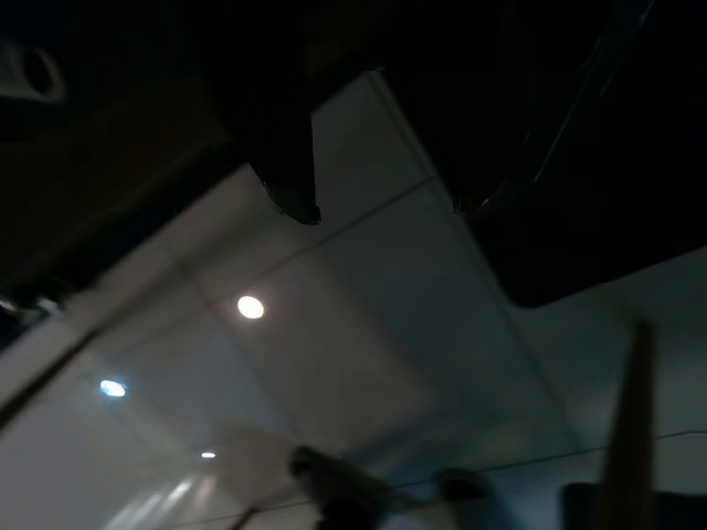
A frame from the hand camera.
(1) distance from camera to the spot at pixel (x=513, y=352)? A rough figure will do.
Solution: The spot at pixel (x=513, y=352) sits about 79 cm away.
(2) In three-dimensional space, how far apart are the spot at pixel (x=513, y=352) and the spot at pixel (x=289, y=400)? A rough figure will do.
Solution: The distance is about 51 cm.
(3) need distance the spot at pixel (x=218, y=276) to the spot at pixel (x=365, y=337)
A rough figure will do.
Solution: Best guess: 34 cm.
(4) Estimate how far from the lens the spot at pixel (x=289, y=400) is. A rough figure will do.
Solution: Estimated at 100 cm.
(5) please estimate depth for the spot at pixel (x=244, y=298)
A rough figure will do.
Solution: It's 92 cm away.
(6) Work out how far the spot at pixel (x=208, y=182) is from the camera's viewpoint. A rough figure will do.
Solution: Close to 83 cm.
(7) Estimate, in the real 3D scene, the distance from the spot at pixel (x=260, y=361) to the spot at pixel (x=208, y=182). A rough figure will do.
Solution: About 41 cm apart.
